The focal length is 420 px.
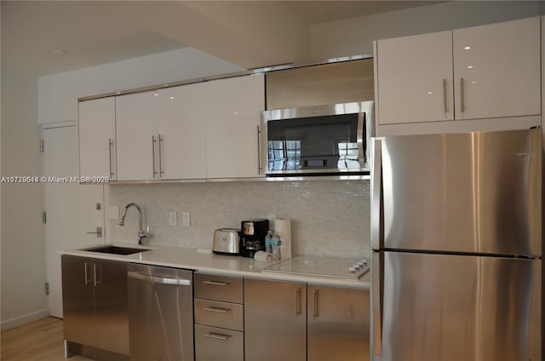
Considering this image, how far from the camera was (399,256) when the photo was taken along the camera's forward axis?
204 centimetres

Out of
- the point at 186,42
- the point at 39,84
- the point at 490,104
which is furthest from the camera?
the point at 39,84

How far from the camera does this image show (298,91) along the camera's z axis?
284 centimetres

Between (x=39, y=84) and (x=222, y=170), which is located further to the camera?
(x=39, y=84)

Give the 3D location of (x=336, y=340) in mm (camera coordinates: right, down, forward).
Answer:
(369, 915, 2391)

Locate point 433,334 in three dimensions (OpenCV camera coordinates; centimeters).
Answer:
(76, 73, 197)

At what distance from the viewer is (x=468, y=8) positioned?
2781 millimetres

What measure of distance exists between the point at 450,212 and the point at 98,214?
11.8 feet

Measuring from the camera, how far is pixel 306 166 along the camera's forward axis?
2779 mm

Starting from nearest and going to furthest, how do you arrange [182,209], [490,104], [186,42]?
[490,104], [186,42], [182,209]

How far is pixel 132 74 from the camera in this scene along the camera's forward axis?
13.4 ft

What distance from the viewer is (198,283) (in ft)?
9.38

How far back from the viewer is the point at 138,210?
405 centimetres

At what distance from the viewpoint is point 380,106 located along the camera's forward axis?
2400 mm

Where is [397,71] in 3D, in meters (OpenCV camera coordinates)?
(0.71, -0.62, 2.37)

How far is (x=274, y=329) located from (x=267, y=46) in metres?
1.79

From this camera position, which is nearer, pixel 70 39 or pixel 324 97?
pixel 324 97

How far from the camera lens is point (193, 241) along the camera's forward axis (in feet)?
12.2

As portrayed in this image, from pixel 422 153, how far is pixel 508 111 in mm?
565

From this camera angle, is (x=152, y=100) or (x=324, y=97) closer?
(x=324, y=97)

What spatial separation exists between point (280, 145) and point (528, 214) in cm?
154

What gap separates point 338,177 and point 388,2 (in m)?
1.25

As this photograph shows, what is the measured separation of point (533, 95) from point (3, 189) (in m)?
4.73
